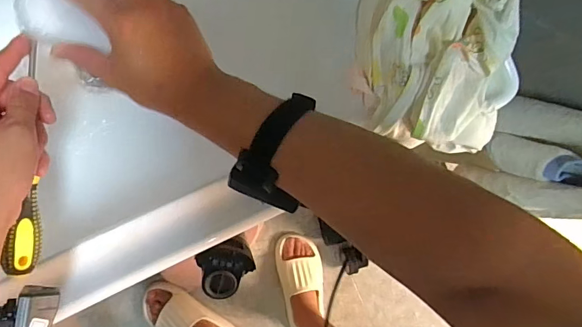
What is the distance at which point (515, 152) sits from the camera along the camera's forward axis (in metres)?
0.598

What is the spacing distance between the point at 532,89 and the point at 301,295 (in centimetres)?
80.0

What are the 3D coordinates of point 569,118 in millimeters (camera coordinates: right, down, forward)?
(355, -59, 557)

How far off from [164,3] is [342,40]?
0.635 ft

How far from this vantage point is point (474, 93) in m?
0.411

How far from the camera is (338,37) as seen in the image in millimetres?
447

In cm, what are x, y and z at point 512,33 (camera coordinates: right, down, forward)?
(19.8, -11.8, 38.5)

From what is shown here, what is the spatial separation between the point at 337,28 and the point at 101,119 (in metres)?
0.303

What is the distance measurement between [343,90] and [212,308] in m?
0.927

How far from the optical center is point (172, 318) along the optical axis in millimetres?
1116

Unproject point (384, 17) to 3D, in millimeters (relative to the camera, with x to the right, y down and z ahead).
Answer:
(92, -146, 418)

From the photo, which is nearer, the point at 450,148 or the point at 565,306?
the point at 565,306

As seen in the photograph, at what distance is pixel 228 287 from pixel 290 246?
0.418 meters

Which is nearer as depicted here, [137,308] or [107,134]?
[107,134]

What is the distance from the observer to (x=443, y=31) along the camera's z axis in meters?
0.412

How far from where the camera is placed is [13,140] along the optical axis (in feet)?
1.017

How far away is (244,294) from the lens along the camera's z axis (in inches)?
47.65

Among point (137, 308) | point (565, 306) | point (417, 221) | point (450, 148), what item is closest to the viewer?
point (565, 306)

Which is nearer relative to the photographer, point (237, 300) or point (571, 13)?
point (571, 13)

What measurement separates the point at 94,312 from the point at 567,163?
111.1cm

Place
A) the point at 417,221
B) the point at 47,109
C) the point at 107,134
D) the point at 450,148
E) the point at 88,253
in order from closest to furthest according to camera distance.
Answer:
the point at 417,221
the point at 47,109
the point at 88,253
the point at 450,148
the point at 107,134

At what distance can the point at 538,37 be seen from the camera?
564 millimetres

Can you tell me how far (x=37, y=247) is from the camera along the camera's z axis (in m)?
0.373
